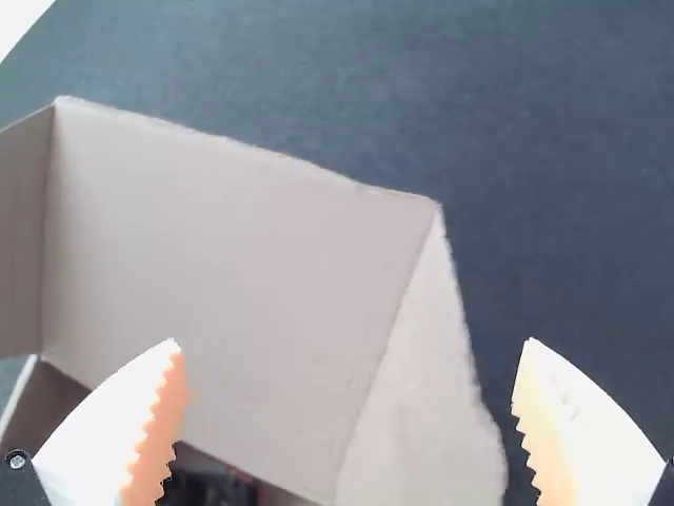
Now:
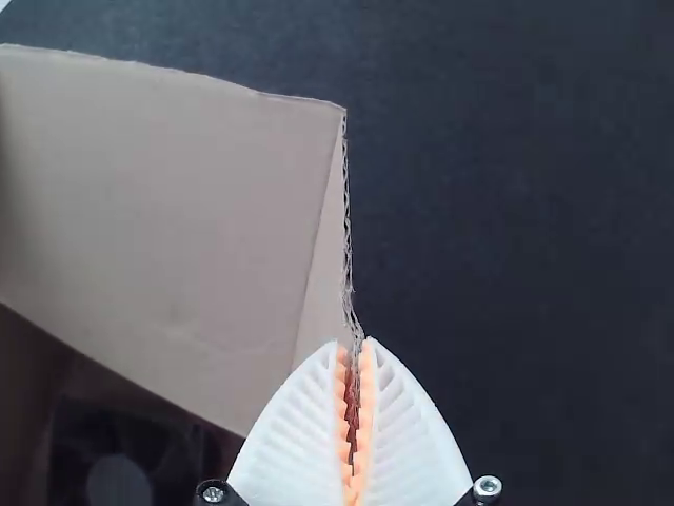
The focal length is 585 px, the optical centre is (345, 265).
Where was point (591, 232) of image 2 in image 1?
[617, 291]
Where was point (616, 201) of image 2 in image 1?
[639, 261]
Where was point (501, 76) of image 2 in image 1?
[534, 137]
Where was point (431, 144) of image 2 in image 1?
[470, 207]
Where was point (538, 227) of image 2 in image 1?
[570, 288]
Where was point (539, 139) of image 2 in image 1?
[570, 201]
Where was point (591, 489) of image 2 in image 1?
out of view
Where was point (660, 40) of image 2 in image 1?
out of view
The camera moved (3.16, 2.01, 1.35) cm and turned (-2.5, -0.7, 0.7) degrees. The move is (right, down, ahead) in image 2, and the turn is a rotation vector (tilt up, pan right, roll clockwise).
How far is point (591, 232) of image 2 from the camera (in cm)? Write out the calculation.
In image 1: (617, 291)
Lens distortion: too large to triangulate
Depth by eye ≈ 32.3 cm
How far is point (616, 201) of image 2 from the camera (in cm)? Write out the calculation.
In image 1: (639, 261)
Lens distortion: too large to triangulate
Depth by eye ≈ 33.0 cm
